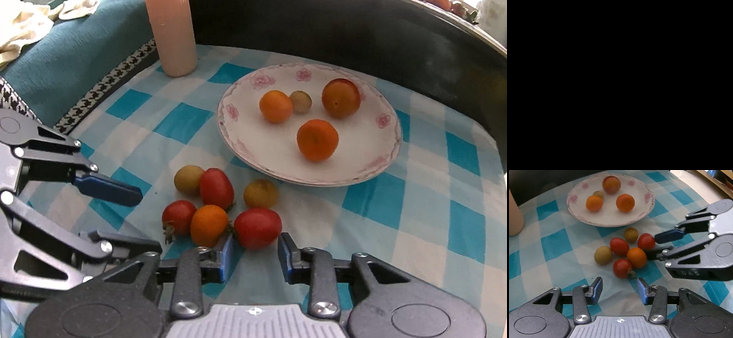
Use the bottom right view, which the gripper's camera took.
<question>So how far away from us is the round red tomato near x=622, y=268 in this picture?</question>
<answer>177 millimetres.</answer>
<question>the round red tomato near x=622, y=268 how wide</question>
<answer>28 millimetres.</answer>
